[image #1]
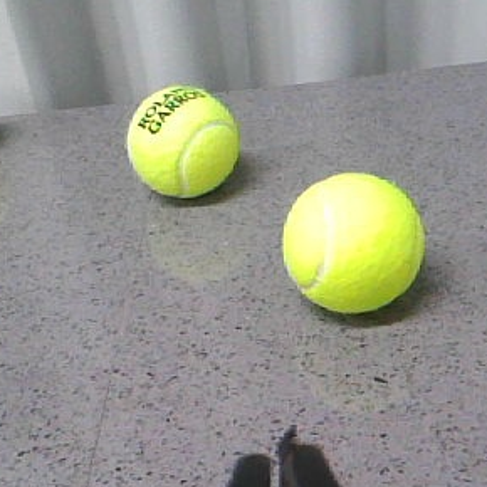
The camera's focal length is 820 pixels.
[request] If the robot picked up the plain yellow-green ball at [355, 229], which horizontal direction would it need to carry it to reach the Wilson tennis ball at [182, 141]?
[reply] Left
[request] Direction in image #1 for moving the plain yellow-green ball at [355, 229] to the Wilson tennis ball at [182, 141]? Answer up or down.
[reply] Up
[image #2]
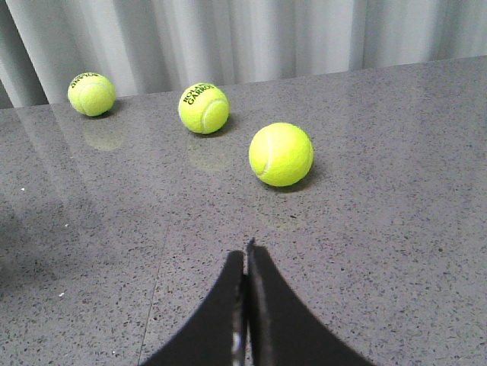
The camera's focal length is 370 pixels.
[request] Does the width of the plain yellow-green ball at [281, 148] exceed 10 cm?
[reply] Nope
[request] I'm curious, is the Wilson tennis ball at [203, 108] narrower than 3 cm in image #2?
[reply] Nope
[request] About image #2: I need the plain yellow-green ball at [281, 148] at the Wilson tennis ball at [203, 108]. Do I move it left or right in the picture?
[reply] Left
